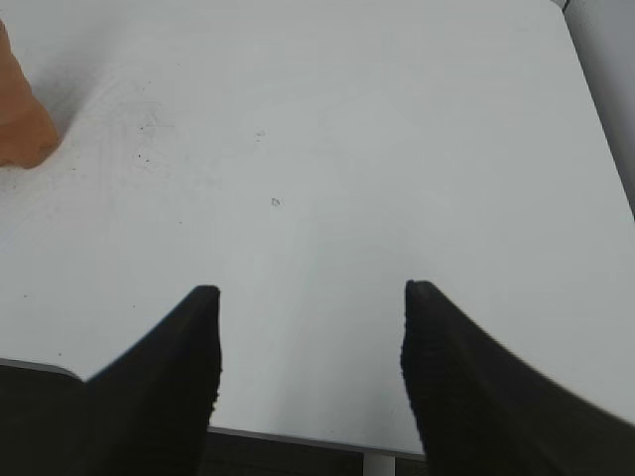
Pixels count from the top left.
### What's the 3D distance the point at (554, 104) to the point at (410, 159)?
Somewhere around 7.4 in.

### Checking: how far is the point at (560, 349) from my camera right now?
I'd say 14.1 in.

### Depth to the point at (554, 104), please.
I'd say 20.6 in.

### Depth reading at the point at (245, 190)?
Maybe 16.7 in.

